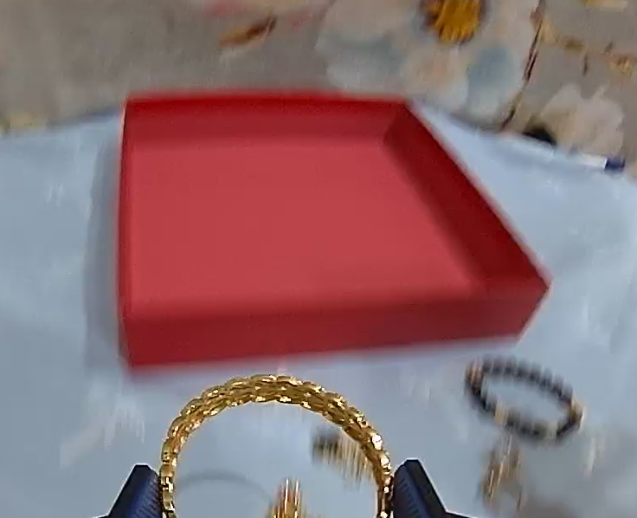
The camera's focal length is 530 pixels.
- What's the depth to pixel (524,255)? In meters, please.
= 0.320
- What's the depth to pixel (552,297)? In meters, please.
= 0.371
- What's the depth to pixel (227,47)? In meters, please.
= 0.479
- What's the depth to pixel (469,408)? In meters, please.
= 0.272
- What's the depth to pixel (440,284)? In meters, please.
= 0.354
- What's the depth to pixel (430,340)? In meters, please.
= 0.298
